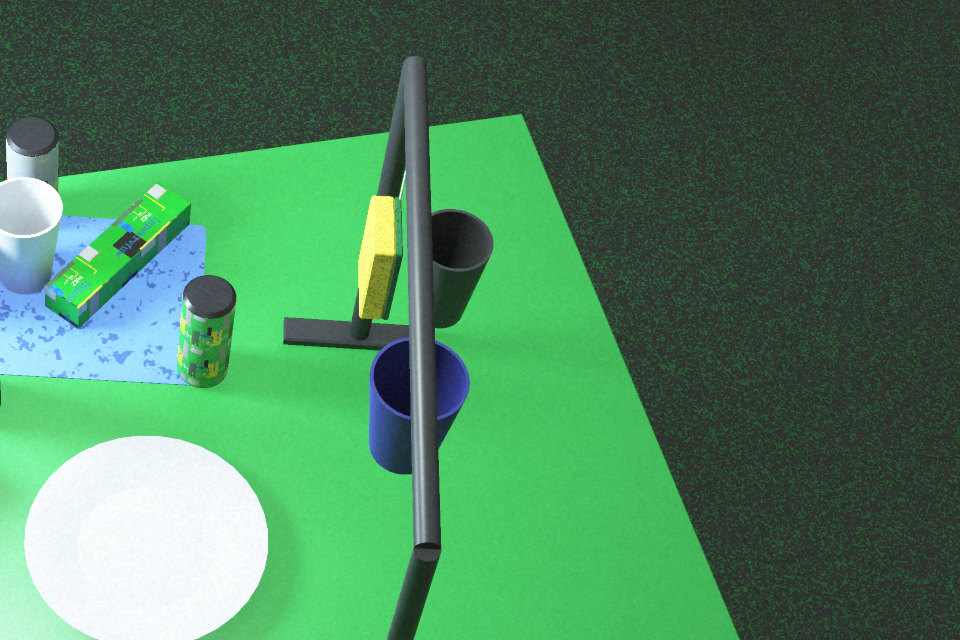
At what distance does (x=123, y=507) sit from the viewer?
2005 millimetres

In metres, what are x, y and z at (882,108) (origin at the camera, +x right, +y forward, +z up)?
(0.699, 3.522, 0.367)

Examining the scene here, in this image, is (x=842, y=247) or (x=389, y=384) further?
(x=842, y=247)

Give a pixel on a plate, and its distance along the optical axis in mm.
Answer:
[146, 540], 1989 mm

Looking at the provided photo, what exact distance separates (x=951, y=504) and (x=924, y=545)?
3.62 inches

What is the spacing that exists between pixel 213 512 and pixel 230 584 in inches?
3.33

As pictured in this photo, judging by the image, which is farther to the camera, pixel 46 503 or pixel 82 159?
pixel 82 159

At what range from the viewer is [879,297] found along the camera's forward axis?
3.276 metres

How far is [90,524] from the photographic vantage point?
1.989m

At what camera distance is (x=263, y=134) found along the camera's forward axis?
128.22 inches

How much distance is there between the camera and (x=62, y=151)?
3.169 metres

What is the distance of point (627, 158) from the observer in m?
3.357

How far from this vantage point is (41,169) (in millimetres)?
2097

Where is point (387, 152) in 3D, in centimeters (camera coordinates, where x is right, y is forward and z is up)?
(-8.7, 191.4, 15.8)

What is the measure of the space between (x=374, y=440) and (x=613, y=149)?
174.8 cm

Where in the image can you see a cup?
(39, 230)

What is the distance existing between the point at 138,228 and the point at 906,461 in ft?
4.650

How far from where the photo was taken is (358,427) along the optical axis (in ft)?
6.921

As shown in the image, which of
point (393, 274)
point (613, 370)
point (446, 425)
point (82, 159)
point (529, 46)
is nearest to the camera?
point (446, 425)
